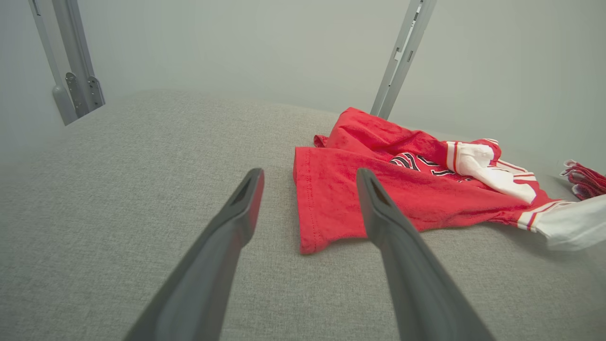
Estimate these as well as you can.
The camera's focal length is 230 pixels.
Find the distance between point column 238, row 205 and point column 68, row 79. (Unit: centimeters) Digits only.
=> 94.4
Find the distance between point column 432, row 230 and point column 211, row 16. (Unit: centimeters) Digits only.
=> 77.0
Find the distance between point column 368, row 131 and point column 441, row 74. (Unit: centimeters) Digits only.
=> 65.1
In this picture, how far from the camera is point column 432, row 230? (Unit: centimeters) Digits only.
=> 26.3
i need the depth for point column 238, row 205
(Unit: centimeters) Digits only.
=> 8.2
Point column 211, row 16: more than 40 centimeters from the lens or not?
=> yes
